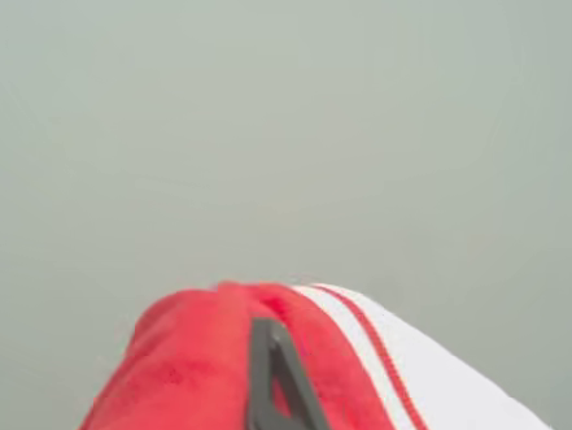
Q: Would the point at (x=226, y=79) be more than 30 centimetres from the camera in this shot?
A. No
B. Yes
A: B.
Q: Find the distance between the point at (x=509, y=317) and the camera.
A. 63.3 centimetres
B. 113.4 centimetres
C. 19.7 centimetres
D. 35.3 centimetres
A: A.
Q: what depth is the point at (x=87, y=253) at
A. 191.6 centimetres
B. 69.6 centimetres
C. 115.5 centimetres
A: B.
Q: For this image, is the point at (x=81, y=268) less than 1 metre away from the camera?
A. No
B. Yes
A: B.
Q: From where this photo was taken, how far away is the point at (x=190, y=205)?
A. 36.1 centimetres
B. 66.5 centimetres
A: B.
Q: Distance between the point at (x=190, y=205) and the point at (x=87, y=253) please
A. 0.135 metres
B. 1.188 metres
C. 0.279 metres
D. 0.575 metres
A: A.
